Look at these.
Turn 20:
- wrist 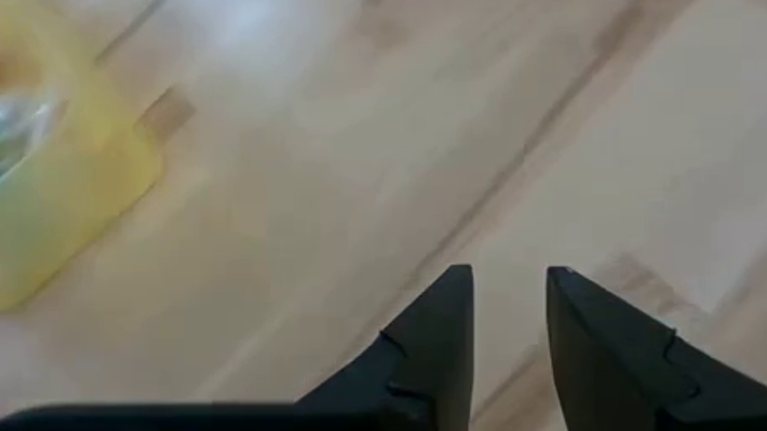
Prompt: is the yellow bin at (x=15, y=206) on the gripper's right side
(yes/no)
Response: No

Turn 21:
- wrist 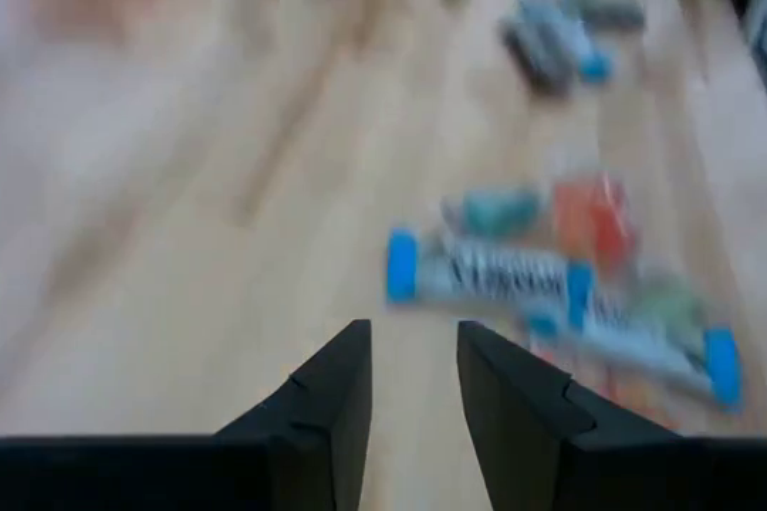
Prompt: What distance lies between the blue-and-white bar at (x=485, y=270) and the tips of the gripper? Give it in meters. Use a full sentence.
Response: Measured at the fingertips, my distance to the blue-and-white bar at (x=485, y=270) is 0.101 m.

